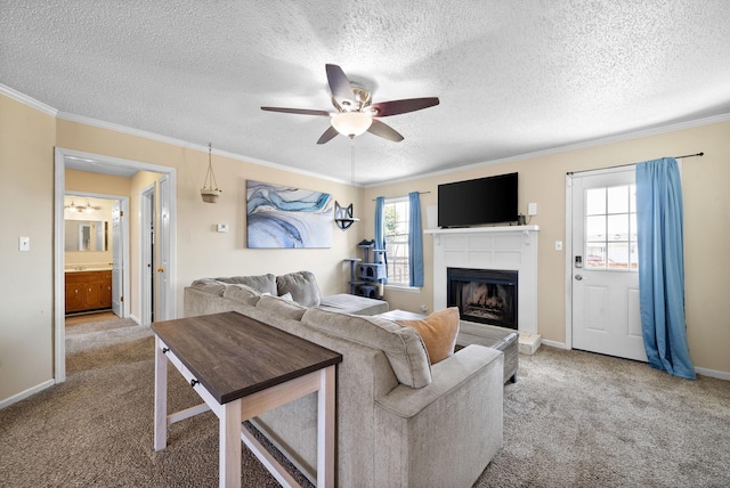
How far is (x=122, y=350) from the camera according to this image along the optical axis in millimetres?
3369

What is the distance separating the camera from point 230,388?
1.01 metres

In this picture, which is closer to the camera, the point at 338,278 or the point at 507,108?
the point at 507,108

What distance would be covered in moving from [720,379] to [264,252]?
5195 millimetres

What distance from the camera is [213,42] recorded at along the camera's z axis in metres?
1.80

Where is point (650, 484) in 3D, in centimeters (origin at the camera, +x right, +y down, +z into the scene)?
(151, 127, 156)

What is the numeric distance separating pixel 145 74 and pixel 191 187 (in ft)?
5.41

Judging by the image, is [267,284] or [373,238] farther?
[373,238]

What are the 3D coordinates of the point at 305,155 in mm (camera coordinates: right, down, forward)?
(-819, -1209, 4027)

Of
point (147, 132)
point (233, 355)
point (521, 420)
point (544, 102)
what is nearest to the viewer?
point (233, 355)

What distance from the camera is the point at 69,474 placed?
1.59m

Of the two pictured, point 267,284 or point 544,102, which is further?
point 267,284

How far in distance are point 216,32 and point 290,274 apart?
2.94 metres

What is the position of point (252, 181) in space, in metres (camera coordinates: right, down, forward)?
(-1.57, -0.87, 4.12)

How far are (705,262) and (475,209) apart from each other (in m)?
2.32

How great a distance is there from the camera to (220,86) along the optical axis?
7.51ft

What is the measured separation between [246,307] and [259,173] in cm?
272

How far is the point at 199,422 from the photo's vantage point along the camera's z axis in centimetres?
205

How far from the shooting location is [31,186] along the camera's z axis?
2.48 m

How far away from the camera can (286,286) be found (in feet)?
12.9

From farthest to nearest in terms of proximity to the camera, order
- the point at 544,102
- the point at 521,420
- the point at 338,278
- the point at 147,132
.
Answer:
the point at 338,278
the point at 147,132
the point at 544,102
the point at 521,420

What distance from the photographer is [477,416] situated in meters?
1.50

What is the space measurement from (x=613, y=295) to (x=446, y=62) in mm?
3180
